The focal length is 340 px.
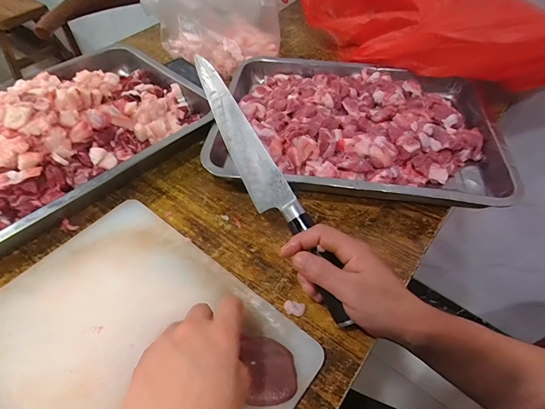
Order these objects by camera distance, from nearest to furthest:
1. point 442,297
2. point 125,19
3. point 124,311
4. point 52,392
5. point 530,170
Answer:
point 52,392
point 124,311
point 530,170
point 442,297
point 125,19

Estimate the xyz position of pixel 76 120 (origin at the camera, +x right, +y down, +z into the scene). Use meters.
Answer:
(-0.240, -0.103, 0.414)

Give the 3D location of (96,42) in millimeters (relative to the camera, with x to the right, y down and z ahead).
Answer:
(-879, -807, 1685)

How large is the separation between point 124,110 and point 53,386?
32.7 centimetres

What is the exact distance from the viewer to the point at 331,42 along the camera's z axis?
2.140 ft

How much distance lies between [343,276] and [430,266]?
0.826 m

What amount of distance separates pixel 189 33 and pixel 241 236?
1.264 ft

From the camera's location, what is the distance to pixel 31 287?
340 millimetres

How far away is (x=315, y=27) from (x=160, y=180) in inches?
17.74

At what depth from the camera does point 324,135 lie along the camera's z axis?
0.427m

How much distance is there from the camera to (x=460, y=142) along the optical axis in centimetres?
45.2

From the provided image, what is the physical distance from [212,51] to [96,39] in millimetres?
1435

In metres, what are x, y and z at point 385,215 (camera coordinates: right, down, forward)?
(0.140, 0.013, 0.418)

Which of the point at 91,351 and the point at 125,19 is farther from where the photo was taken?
the point at 125,19

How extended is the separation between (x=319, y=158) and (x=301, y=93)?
12.5 centimetres

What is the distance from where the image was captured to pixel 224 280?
34.7 cm

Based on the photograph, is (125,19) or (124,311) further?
(125,19)

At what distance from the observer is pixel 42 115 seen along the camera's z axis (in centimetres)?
38.9

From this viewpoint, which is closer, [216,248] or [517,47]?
[216,248]

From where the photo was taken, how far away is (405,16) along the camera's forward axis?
527 millimetres

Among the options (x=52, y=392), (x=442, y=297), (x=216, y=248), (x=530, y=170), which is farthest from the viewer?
(x=442, y=297)

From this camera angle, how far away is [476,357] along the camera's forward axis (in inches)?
11.47

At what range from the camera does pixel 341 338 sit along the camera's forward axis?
32.5 cm
